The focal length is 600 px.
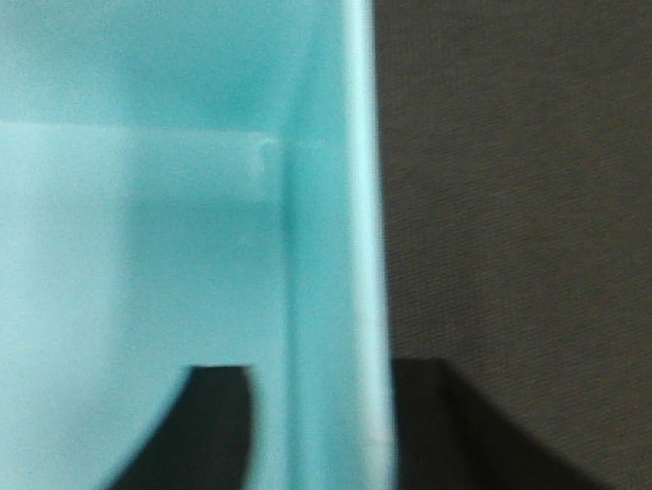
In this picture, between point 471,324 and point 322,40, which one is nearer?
point 322,40

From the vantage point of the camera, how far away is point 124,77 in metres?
0.196

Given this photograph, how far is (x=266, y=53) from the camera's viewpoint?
7.23 inches

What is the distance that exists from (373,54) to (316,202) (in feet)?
0.249

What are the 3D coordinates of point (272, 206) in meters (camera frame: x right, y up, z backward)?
(-0.019, 0.014, -0.215)

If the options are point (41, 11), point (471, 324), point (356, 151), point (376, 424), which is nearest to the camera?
point (376, 424)

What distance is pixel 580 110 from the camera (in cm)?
23.8

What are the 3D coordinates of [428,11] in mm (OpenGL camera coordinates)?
(38, 87, -224)

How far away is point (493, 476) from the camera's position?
0.077 meters

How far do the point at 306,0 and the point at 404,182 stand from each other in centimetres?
7.5

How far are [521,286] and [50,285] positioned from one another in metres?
0.165

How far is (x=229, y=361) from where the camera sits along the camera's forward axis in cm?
20.1

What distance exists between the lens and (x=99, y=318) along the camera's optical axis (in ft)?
0.619

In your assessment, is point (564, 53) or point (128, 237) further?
point (564, 53)

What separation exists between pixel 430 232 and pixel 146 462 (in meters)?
0.157

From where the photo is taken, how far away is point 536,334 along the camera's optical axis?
221 mm

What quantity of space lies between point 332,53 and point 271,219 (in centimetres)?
8.6

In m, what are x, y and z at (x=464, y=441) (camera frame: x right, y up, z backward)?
(0.020, -0.028, -0.087)

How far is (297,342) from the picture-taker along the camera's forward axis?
0.666ft

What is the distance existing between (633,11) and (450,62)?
9.1 cm

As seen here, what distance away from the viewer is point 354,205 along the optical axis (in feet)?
0.372

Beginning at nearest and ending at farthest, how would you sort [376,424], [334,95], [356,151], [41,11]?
[376,424] → [356,151] → [334,95] → [41,11]
